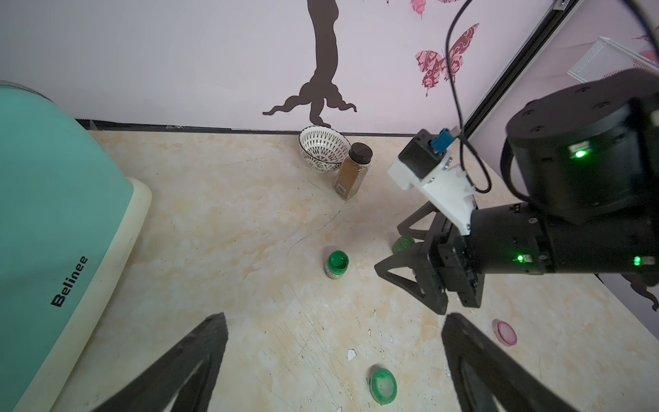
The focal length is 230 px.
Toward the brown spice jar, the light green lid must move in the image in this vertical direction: up.
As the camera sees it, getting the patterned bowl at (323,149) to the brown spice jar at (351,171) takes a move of 5.6 cm to the right, 5.7 cm down and 9.7 cm back.
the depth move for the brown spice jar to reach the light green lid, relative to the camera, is closer
